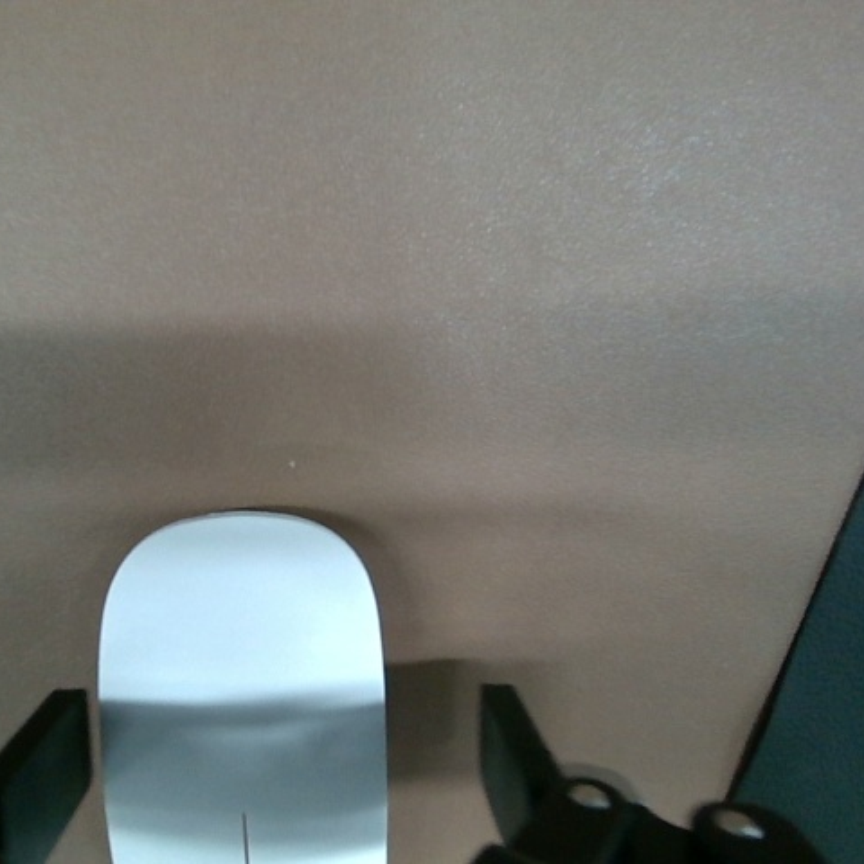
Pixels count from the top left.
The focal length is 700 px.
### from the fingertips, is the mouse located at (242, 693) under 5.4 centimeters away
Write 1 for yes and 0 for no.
1

